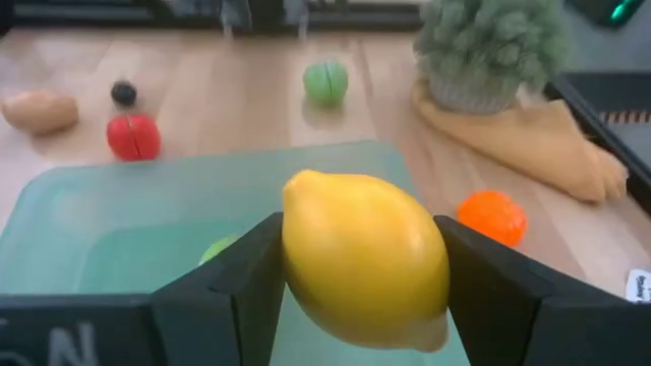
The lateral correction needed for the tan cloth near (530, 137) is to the right.
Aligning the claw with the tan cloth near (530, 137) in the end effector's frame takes 200 millimetres right and 21 millimetres down.
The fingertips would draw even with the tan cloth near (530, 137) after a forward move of 235 millimetres.
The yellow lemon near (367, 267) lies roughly 33 millimetres from the fingertips.
